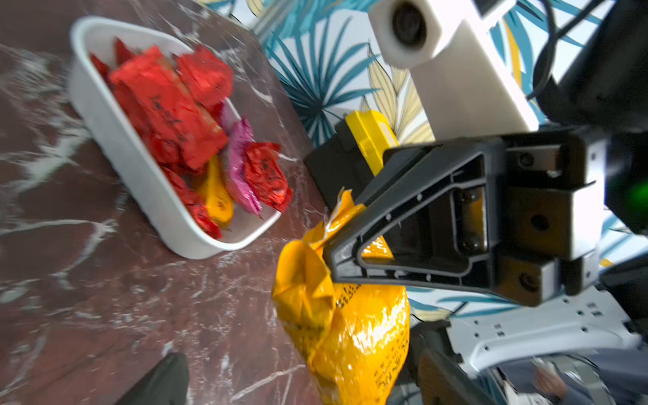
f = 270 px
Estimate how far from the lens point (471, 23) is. 5 in
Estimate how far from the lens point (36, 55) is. 9 in
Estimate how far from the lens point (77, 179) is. 9 in
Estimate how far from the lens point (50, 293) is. 7 in
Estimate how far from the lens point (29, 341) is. 6 in
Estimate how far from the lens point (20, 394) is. 6 in
